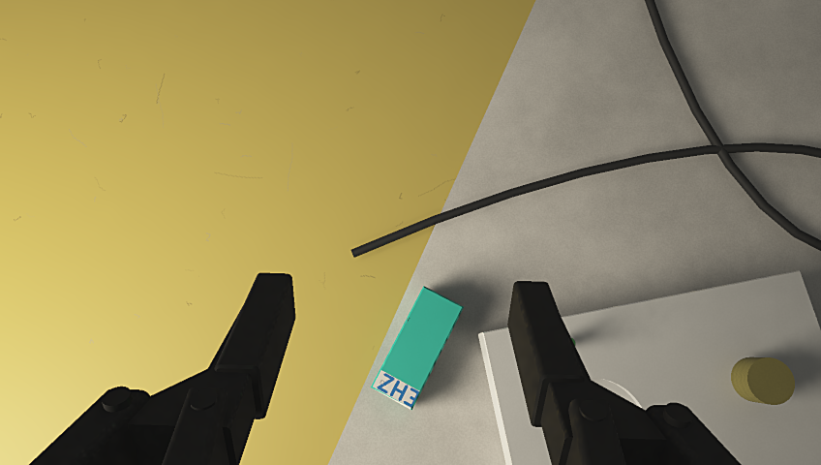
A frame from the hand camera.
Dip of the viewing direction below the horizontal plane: 77 degrees
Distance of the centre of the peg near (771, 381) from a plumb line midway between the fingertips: 152 millimeters
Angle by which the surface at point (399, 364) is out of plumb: 90 degrees
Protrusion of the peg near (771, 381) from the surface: 13 millimeters
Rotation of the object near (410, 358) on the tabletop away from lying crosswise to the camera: 62 degrees
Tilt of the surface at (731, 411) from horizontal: 0 degrees
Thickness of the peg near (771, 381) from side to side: 19 millimeters
